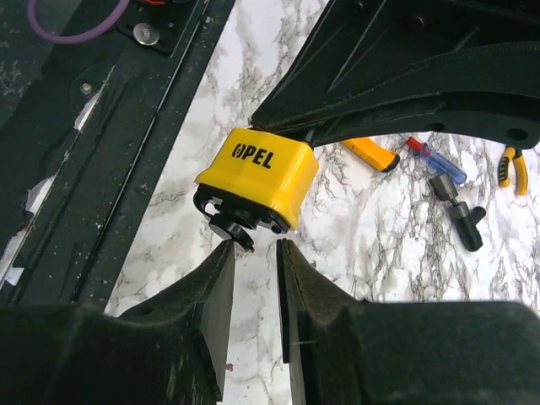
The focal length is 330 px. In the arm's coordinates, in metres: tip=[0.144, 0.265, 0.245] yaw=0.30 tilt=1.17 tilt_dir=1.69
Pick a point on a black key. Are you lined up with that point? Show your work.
Black key: at (230, 230)
Where the gripper would land if it went straight down: (256, 249)
Gap right in the picture ≈ -0.014 m
Gap up in the picture ≈ 0.006 m
Picture right, in the arm's axes = (cos(yaw), sin(yaw)) = (cos(0.30), sin(0.30)) = (0.955, 0.296)
Picture up, in the arm's axes = (-sin(yaw), cos(yaw)) = (-0.296, 0.955)
Move = gap right × picture right + gap up × picture up = -0.014 × (0.955, 0.296) + 0.006 × (-0.296, 0.955) = (-0.015, 0.002) m
Goal = tip + move = (0.144, 0.265) + (-0.015, 0.002) = (0.129, 0.267) m
Distance to move = √((-0.015)² + 0.002²) = 0.015 m
Lined up (within 0.02 m)? 0.015 < 0.02, so yes
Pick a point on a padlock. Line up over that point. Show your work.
Padlock: at (257, 177)
Where the gripper would land if it went straight down: (256, 249)
Gap right in the picture ≈ -0.007 m
Gap up in the picture ≈ 0.027 m
Picture right, in the arm's axes = (cos(yaw), sin(yaw)) = (cos(0.30), sin(0.30)) = (0.955, 0.296)
Picture up, in the arm's axes = (-sin(yaw), cos(yaw)) = (-0.296, 0.955)
Move = gap right × picture right + gap up × picture up = -0.007 × (0.955, 0.296) + 0.027 × (-0.296, 0.955) = (-0.015, 0.024) m
Goal = tip + move = (0.144, 0.265) + (-0.015, 0.024) = (0.129, 0.289) m
Distance to move = √((-0.015)² + 0.024²) = 0.028 m
Lined up already (within 0.02 m)? 0.028 ≥ 0.02, so no
